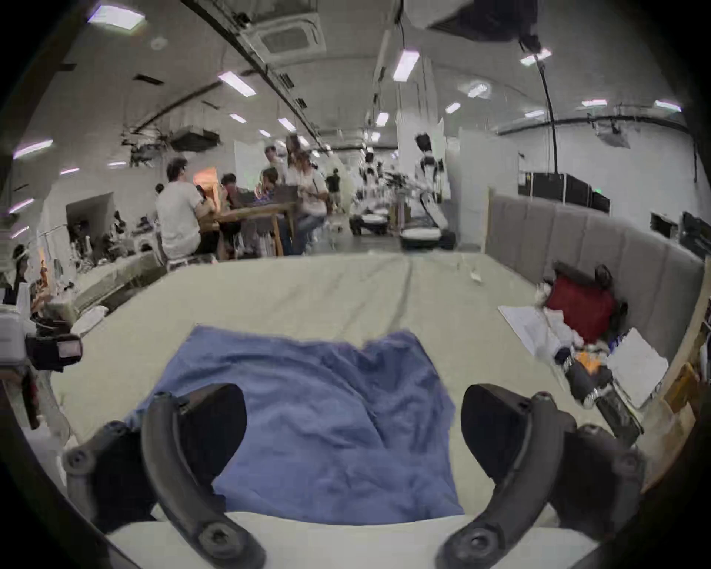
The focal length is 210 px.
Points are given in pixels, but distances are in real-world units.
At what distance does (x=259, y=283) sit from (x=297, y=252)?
1.475 m

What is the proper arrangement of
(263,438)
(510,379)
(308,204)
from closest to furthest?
(263,438), (510,379), (308,204)

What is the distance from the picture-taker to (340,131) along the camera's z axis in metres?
6.659

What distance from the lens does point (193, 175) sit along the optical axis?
5311 millimetres

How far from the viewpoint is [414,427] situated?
259mm

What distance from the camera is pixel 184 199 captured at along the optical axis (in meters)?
1.328

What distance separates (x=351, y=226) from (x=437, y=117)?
165.29 inches

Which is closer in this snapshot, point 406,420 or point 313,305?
point 406,420

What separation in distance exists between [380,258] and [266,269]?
562mm

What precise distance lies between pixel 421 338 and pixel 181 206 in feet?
6.606

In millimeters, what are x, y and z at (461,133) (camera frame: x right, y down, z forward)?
(1484, -2103, 2199)

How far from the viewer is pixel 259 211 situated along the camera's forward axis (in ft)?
5.590

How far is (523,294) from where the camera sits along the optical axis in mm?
616

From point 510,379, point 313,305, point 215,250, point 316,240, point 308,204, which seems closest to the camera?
point 510,379

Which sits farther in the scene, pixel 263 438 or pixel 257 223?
pixel 257 223

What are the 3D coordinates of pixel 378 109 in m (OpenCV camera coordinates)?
(0.740, -5.686, 5.290)

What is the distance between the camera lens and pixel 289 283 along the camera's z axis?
79.1 cm

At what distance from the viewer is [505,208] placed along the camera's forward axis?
82.5 cm

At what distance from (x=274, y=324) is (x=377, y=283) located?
15.01 inches

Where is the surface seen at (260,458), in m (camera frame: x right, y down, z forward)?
(-0.138, 0.251, 0.217)

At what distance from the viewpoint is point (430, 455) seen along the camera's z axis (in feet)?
0.717

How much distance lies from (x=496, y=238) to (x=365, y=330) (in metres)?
0.911

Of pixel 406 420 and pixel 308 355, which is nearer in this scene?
pixel 406 420
